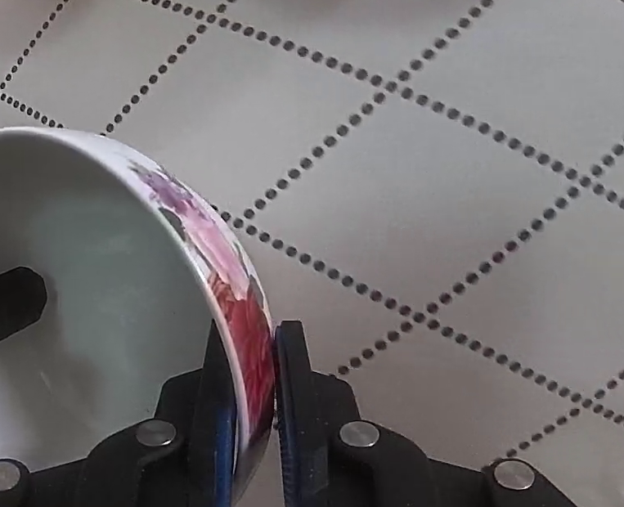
Query: How far is it from pixel (510, 240) over to pixel (503, 54) in cm?
Result: About 5.3 cm
Query: Quick check: how far is pixel (246, 113) from pixel (508, 364) in cm?
Result: About 11.2 cm
Query: How far do you reckon pixel (540, 114) is from pixel (141, 484) in cm?
Result: About 13.2 cm
Query: What's the range from the camera to pixel (508, 364) in cm?
Result: About 14.3 cm
Query: Estimate the camera's range to pixel (510, 240). Answer in cm.
Result: About 13.8 cm
Query: How much farther than pixel (540, 114) is pixel (246, 113) from the camera in cm?
Result: About 2.2 cm
